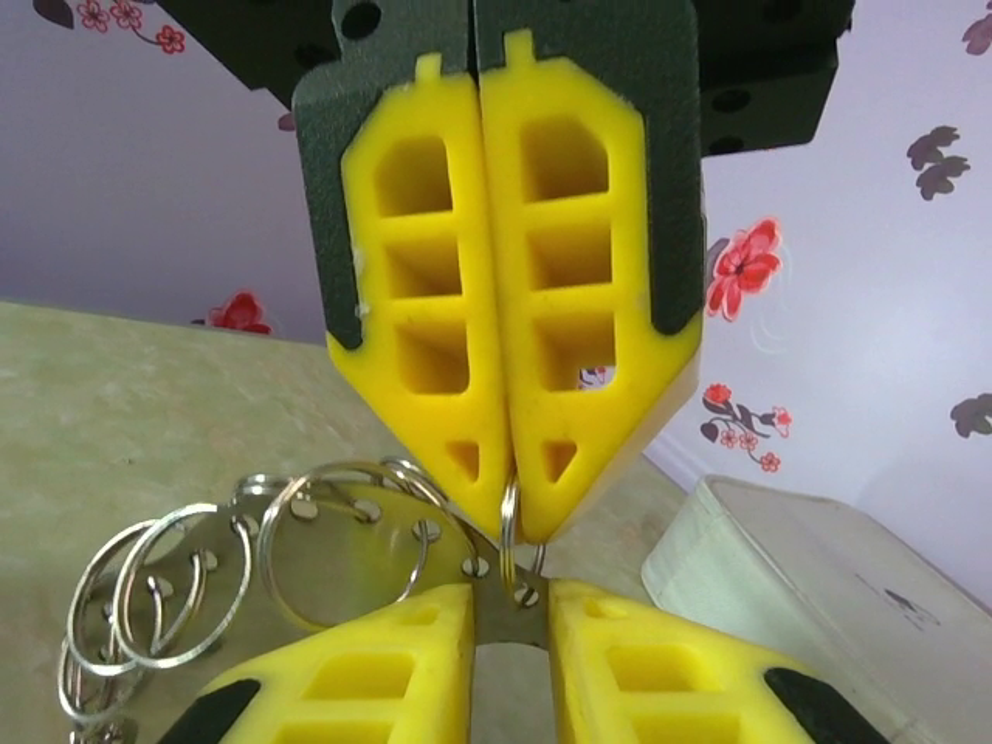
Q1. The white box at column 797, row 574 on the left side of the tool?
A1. No.

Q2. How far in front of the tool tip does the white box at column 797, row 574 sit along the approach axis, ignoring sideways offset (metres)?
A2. ~0.223 metres.

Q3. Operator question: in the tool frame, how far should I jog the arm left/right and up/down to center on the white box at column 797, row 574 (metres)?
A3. Right 0.186 metres and down 0.203 metres.

